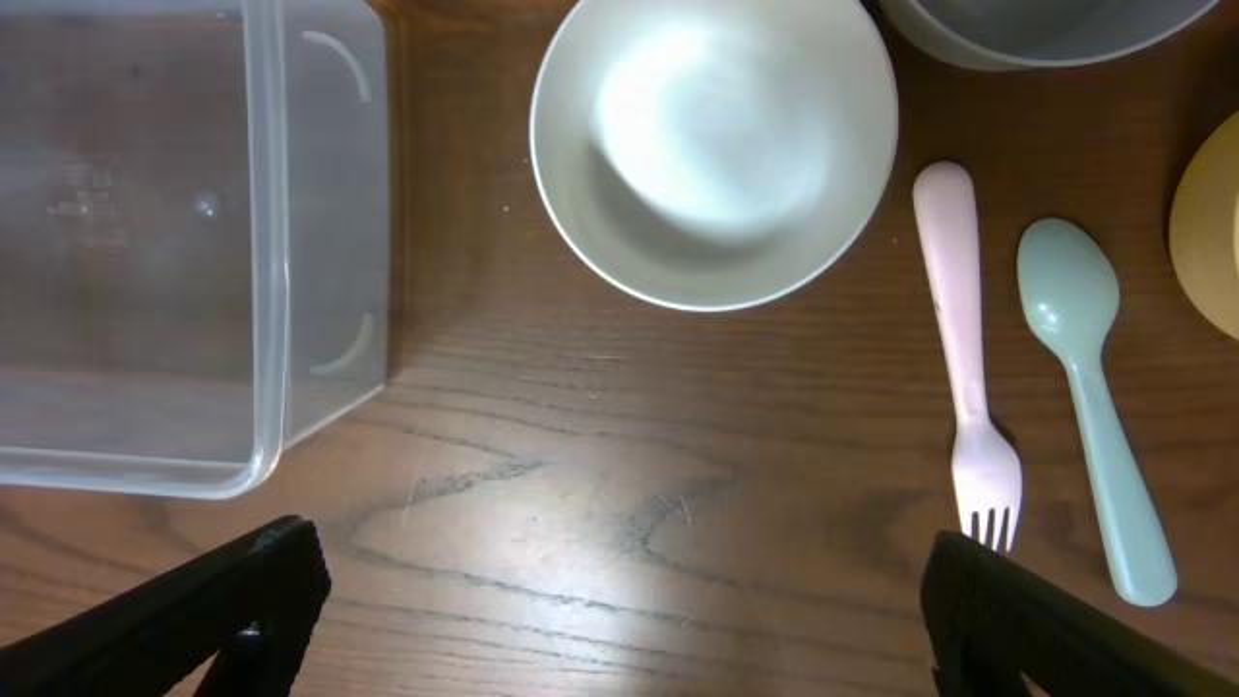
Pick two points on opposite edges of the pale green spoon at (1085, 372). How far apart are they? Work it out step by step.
Real size ≈ 15.6 cm
Opposite edges: (1055, 219), (1132, 602)
Apparent size = √((1132 − 1055)² + (602 − 219)²) = 391 px
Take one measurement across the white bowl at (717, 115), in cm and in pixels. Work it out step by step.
Real size ≈ 11.7 cm
Opposite edges: (533, 155), (893, 155)
Apparent size = 893 − 533 = 360 px
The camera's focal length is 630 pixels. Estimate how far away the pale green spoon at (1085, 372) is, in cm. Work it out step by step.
Distance from the camera = focal length × real size ÷ apparent size = 630 × 15.6 ÷ 391 = 25.1 cm
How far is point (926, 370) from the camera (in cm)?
25.2
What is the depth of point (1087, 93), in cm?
23.1
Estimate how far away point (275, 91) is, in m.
0.175
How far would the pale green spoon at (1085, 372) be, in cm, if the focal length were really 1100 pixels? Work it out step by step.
Distance from the camera = focal length × real size ÷ apparent size = 1100 × 15.6 ÷ 391 = 43.9 cm
